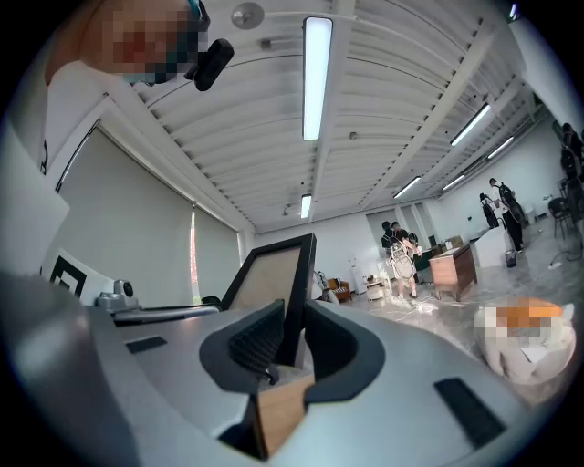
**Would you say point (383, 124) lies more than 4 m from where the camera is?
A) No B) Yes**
A

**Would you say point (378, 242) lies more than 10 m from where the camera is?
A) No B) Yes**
A

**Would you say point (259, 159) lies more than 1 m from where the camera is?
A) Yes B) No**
A

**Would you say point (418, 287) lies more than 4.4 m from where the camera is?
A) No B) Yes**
A

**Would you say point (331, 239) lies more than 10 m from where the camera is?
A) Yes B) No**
B

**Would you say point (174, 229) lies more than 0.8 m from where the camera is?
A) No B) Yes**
B

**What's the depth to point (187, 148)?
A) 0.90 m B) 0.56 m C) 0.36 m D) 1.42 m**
D

